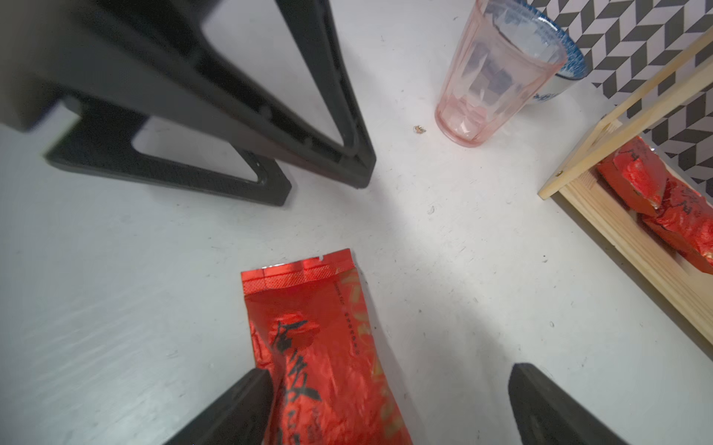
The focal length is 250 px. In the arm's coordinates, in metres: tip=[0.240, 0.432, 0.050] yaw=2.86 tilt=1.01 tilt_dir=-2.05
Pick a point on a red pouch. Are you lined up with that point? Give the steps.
Red pouch: at (310, 331)
Going straight down, the gripper lands at: (363, 374)
Offset right in the image ≈ -0.024 m
Offset up in the image ≈ 0.016 m
Image right, in the arm's axes = (cos(yaw), sin(yaw)) = (cos(2.86), sin(2.86)) = (-0.961, 0.278)
Image up, in the arm's axes = (-sin(yaw), cos(yaw)) = (-0.278, -0.961)
Move = offset right · image right + offset up · image up = -0.024 · (-0.961, 0.278) + 0.016 · (-0.278, -0.961) = (0.019, -0.022) m
Target = tip + move = (0.240, 0.432) + (0.019, -0.022) = (0.259, 0.410) m
Distance to move = √(0.019² + (-0.022)²) = 0.029 m
Lined up (within 0.02 m)? 0.029 ≥ 0.02, so no
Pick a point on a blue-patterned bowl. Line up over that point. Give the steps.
Blue-patterned bowl: at (575, 70)
Going straight down, the gripper lands at: (363, 374)
Offset right in the image ≈ 0.198 m
Offset up in the image ≈ 0.248 m
Image right, in the arm's axes = (cos(yaw), sin(yaw)) = (cos(2.86), sin(2.86)) = (-0.961, 0.278)
Image up, in the arm's axes = (-sin(yaw), cos(yaw)) = (-0.278, -0.961)
Move = offset right · image right + offset up · image up = 0.198 · (-0.961, 0.278) + 0.248 · (-0.278, -0.961) = (-0.259, -0.183) m
Target = tip + move = (0.240, 0.432) + (-0.259, -0.183) = (-0.019, 0.249) m
Distance to move = √((-0.259)² + (-0.183)²) = 0.317 m
Lined up before moving (within 0.02 m)? 0.317 ≥ 0.02, so no
